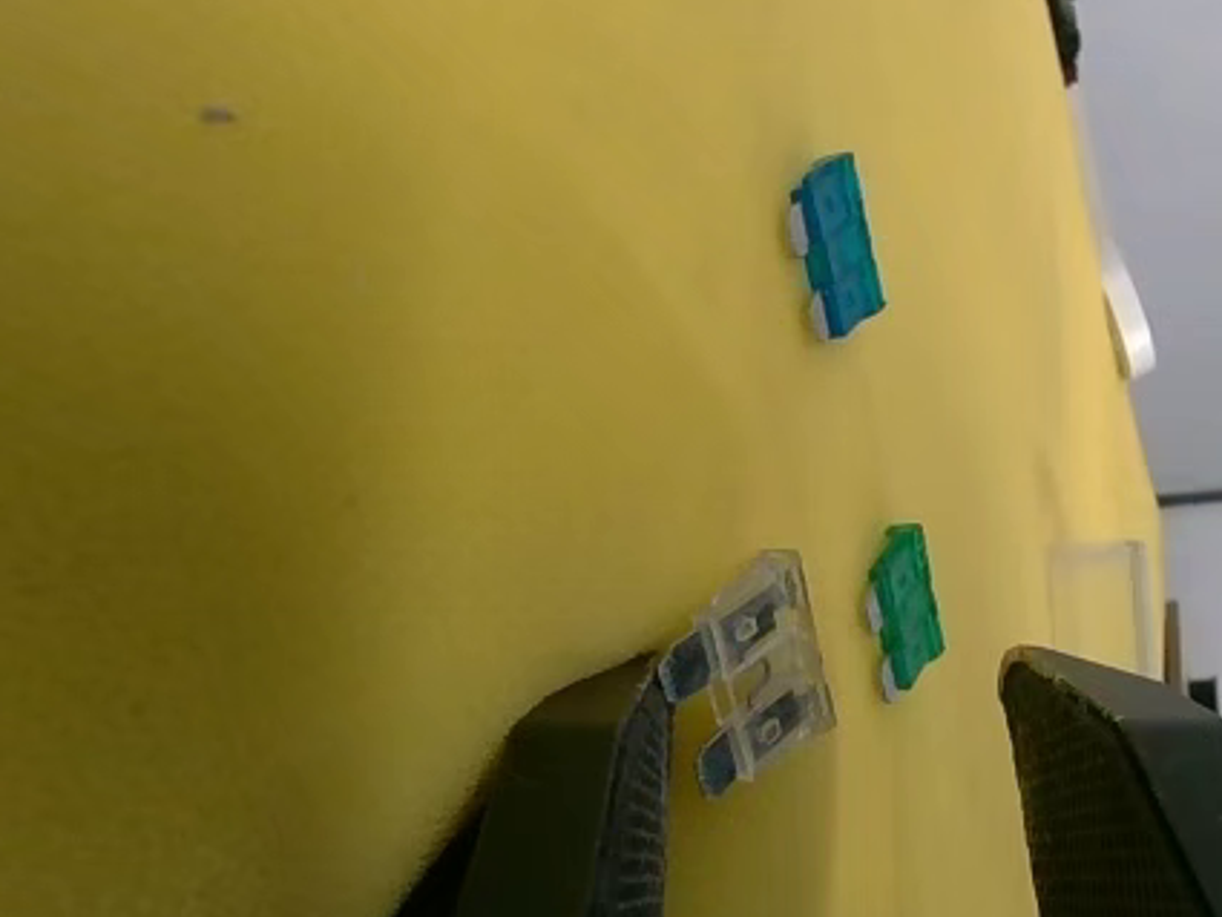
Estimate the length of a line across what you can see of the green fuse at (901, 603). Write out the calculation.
Actual span ≈ 2.0 cm
Opposite edges: (887, 529), (916, 678)
Apparent span = √((916 - 887)² + (678 - 529)²) = 152 px
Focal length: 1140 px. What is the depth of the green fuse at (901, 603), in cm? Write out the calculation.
Distance from the camera = focal length · actual span / apparent span = 1140 · 2.0 / 152 = 15.0 cm
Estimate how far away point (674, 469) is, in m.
0.10
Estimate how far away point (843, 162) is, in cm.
13.3
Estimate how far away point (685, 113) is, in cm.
10.6
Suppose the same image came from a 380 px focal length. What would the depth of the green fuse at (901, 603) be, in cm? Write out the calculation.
Distance from the camera = focal length · actual span / apparent span = 380 · 2.0 / 152 = 5.0 cm
